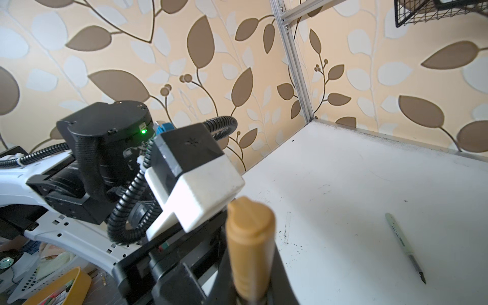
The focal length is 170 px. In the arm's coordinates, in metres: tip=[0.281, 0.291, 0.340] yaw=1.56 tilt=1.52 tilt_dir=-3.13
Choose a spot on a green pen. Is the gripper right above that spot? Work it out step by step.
Green pen: at (404, 245)
Going straight down, the gripper lands: below the image
Gap right in the image ~ 0.175 m
Gap up in the image ~ 0.143 m
Image right, in the arm's axes = (cos(yaw), sin(yaw)) = (cos(1.56), sin(1.56)) = (0.011, 1.000)
Image up, in the arm's axes = (-sin(yaw), cos(yaw)) = (-1.000, 0.011)
Move = gap right * image right + gap up * image up = 0.175 * (0.011, 1.000) + 0.143 * (-1.000, 0.011) = (-0.141, 0.177) m
New position = tip + move = (0.281, 0.291) + (-0.141, 0.177) = (0.140, 0.468) m
Distance to move = sqrt((-0.141)**2 + 0.177**2) = 0.226 m
Lined up (within 0.02 m)? 0.226 >= 0.02, so no
